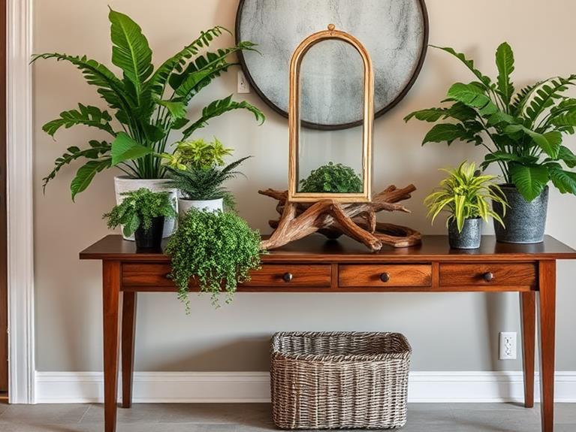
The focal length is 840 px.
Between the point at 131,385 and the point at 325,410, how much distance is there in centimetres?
84

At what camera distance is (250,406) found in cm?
341

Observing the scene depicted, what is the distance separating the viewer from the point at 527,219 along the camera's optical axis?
3.03m

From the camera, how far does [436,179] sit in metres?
3.40

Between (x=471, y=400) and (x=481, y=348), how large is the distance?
0.72 ft

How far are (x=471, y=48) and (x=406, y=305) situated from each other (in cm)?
107

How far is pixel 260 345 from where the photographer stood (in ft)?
11.4

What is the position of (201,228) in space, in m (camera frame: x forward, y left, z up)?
(2.82, 0.29, -0.04)

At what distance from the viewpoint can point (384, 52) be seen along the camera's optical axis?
3305 millimetres

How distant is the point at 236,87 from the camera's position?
3.37 m

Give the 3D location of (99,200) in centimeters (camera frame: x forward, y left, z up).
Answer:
(344, 76, 6)

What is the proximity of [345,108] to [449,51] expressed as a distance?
0.44m

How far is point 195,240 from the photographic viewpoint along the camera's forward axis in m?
2.81

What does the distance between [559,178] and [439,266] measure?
533 mm

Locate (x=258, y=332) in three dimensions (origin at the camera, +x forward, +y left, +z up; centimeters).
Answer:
(346, 12, -48)

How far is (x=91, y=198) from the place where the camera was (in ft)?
11.3

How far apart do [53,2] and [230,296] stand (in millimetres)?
1390

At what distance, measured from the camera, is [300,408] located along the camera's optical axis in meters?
3.07
